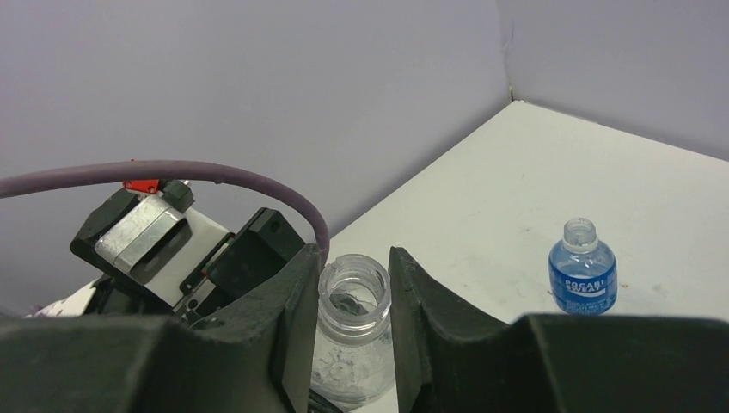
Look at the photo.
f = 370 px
Q1. Depth estimate for pixel x=358, y=181, please.
A1. Looks like 79.1 centimetres.

Q2. For the log: distance between pixel x=282, y=338 and pixel x=358, y=181?
A2. Around 70.9 centimetres, point to point.

Q3. Pixel x=493, y=73: less than 100 centimetres from camera?
A3. yep

Q4. Can you tell me whether pixel x=592, y=246 or pixel x=487, y=344 is closer to the camera?
A4. That's pixel x=487, y=344.

Q5. Let me know the depth of pixel x=123, y=255.
A5. Approximately 19.8 centimetres.

Q6. How far from the camera would you say pixel x=282, y=338 is?
A6. Estimated at 8.6 centimetres.

Q7. Distance of pixel x=123, y=255 relative to pixel x=493, y=73?
A7. Around 83.1 centimetres, point to point.

Q8. Can you tell how far pixel x=235, y=101 is from the camera?
A8. It's roughly 59.6 centimetres from the lens.

